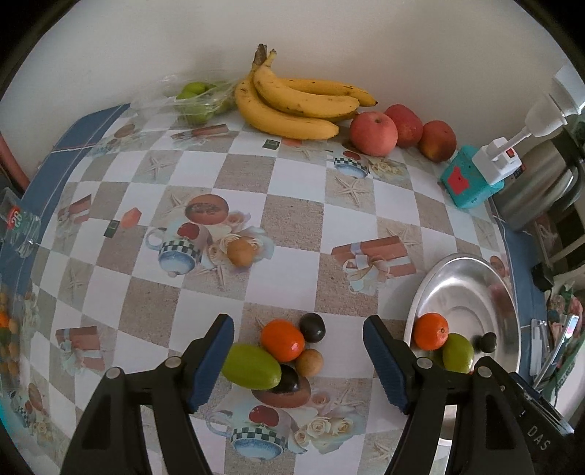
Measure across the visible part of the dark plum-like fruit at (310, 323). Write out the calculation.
Physical span ≈ 2.7 cm
Edges: (305, 313), (319, 341)
Apparent span = √((319 - 305)² + (341 - 313)²) = 31 px
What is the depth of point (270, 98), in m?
0.250
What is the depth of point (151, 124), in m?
0.286
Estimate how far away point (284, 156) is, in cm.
27.0
